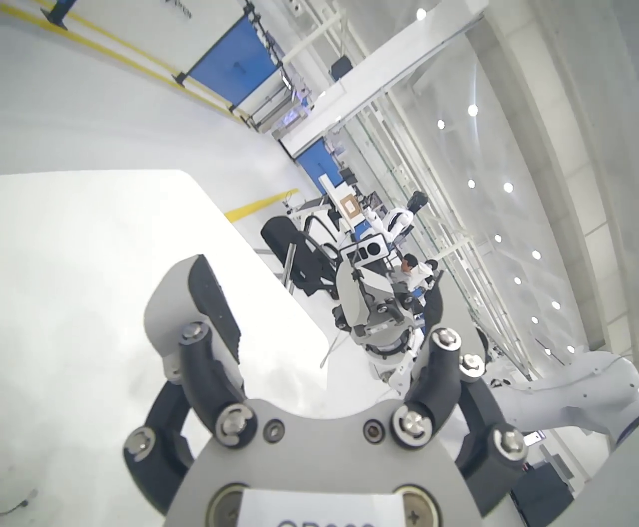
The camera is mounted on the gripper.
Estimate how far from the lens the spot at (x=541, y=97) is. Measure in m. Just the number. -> 2.87
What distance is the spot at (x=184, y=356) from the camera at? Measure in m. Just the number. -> 0.07
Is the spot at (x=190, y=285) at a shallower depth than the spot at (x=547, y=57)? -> Yes
